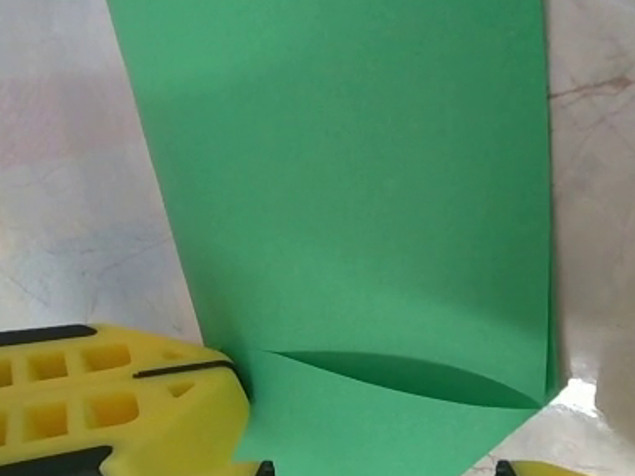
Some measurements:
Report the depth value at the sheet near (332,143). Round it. 12 cm
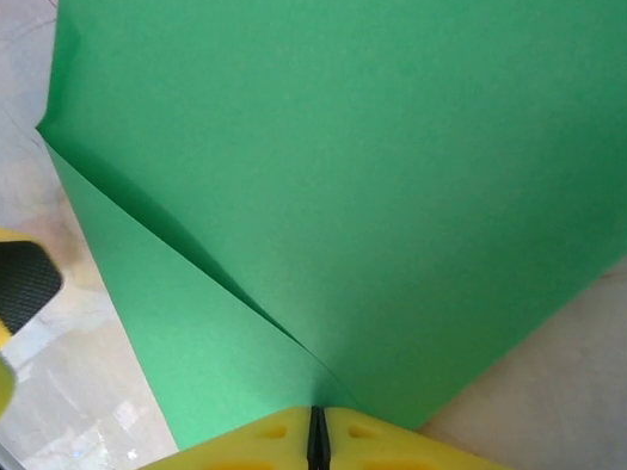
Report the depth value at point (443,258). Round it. 6 cm
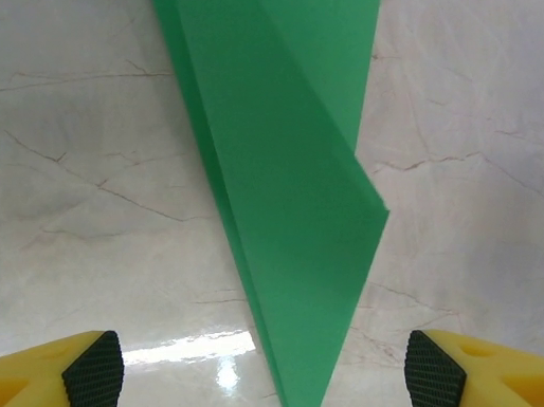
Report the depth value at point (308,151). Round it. 17 cm
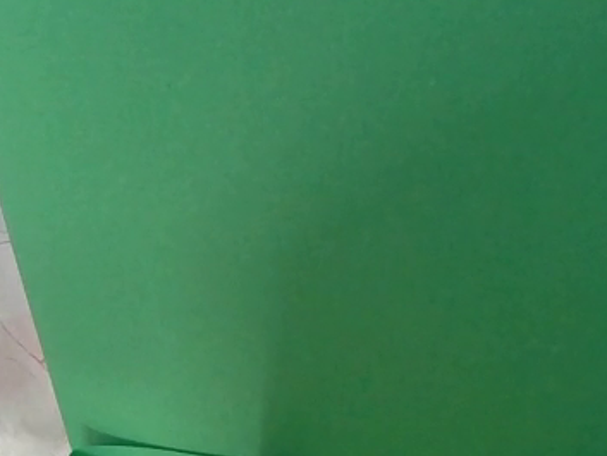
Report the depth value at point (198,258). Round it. 9 cm
